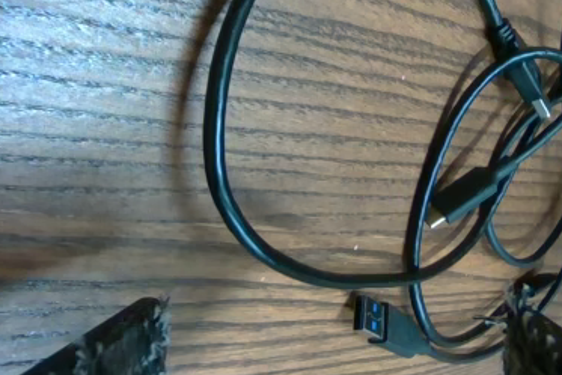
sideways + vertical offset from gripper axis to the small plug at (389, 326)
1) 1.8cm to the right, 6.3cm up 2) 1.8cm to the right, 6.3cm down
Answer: 2) 1.8cm to the right, 6.3cm down
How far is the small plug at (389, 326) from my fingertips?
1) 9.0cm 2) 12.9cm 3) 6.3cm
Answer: 1) 9.0cm
